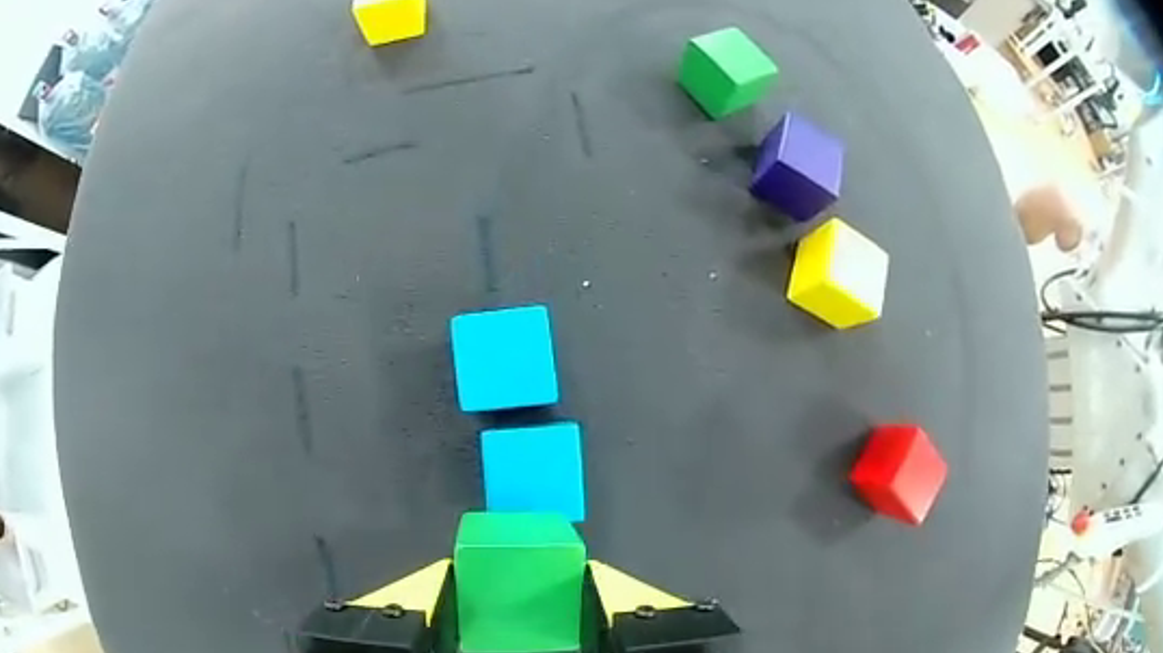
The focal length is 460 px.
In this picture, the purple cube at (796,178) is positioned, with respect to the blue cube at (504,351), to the right.
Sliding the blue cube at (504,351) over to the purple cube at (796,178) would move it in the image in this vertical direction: up.
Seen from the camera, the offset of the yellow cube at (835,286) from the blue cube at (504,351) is 11.8 centimeters right, 2.6 centimeters up and 0.4 centimeters back.
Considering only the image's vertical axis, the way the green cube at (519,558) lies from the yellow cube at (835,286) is down.
